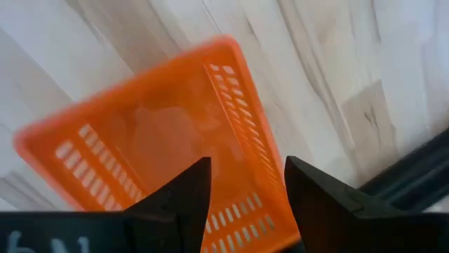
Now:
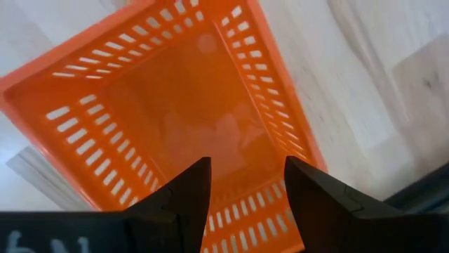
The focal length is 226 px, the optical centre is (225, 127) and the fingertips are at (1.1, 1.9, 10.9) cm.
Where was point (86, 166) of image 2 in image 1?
[83, 188]
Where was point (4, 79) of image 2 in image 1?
[23, 130]
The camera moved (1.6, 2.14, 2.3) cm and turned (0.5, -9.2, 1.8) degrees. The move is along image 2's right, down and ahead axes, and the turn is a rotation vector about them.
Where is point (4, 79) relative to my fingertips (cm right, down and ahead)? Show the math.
In image 1: (23, 130)
Lens distortion: small
Corrected for the turn = (23, 130) rotated by (-0.5, 9.2, -1.8) degrees = (81, 137)
Parallax in x = 81 − 4 = 77 px
Pixels from centre = 81 − 225 = -144 px
Depth = (focal length × move right − pixels from centre × move ahead) / parallax = (226 × 1.6 − (-144) × 2.3) / 77 = (361.6 − (-331.2)) / 77 = 692.8 / 77 = 9.0 cm
Right of the camera = (x − centre x) × depth / focal length = (4 − 225) × 9.0 / 226 = -8.8 cm
Down from the camera = (y − centre y) × depth / focal length = (79 − 127) × 9.0 / 226 = -1.9 cm
Offset = (right, down, depth) − fingertips = (-8.8, -1.9, 9.0) − (1.1, 1.9, 10.9) = (-9.9, -3.8, -1.9) cm
Would the fingertips close on that exact spot? no
